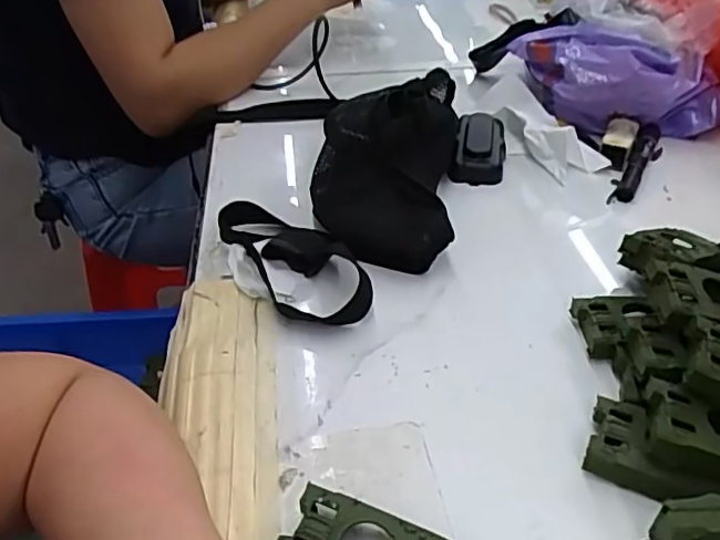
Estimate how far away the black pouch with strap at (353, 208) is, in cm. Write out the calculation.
Endpoints: (227, 243), (446, 71)
True size ~ 23.3 cm
Size in the image = sqrt((446 - 227)**2 + (243 - 71)**2) = 278 px
Focal length ~ 630 px
Distance = focal length * true size / size in the image = 630 * 23.3 / 278 = 52.8 cm
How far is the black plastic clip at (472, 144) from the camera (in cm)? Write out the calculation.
Endpoints: (476, 112), (476, 186)
True size ~ 7.2 cm
Size in the image = 186 - 112 = 74 px
Distance = focal length * true size / size in the image = 630 * 7.2 / 74 = 61.3 cm
